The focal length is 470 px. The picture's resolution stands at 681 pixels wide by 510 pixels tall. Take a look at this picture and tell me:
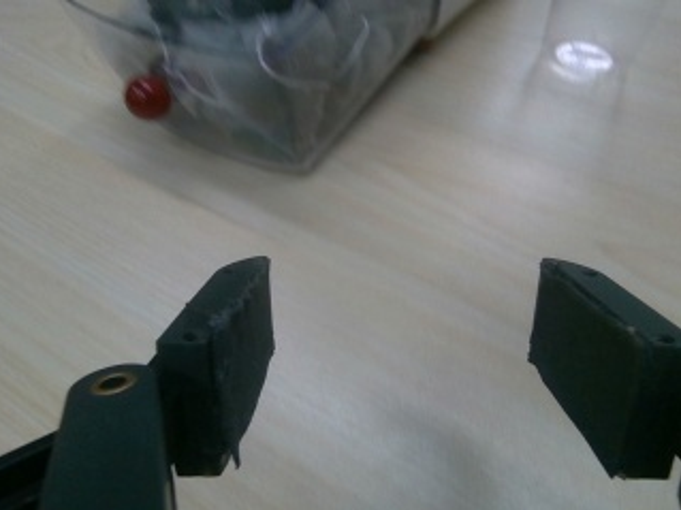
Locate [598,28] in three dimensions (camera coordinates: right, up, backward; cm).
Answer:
(12.9, 11.3, -22.5)

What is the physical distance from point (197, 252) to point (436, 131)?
12.5 cm

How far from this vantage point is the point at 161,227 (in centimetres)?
18.8

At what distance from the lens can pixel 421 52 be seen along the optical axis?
0.879ft

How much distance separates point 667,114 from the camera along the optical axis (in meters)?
0.230

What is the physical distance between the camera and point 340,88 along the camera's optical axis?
0.635 ft

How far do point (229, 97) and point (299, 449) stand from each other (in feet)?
0.412

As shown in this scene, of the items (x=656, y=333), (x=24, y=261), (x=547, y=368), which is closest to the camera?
(x=656, y=333)

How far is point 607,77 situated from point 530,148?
7.9 centimetres

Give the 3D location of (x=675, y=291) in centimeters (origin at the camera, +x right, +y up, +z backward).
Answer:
(12.4, -1.3, -16.4)

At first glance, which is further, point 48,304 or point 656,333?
point 48,304

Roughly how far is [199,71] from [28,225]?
9.3 cm

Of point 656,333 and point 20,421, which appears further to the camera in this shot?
point 20,421

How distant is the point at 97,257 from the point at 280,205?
0.237ft

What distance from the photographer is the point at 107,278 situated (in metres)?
0.172

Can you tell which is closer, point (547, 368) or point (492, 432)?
point (547, 368)

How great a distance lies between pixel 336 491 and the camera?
0.127 metres

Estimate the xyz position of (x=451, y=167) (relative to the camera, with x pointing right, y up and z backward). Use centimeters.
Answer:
(5.0, 3.9, -20.7)

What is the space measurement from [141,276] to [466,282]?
0.119m

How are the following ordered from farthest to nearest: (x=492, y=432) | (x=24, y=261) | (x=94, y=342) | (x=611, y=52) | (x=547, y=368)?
(x=611, y=52), (x=24, y=261), (x=94, y=342), (x=492, y=432), (x=547, y=368)

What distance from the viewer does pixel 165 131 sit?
0.225 m

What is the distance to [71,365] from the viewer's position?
15.2cm

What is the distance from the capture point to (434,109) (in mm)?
233
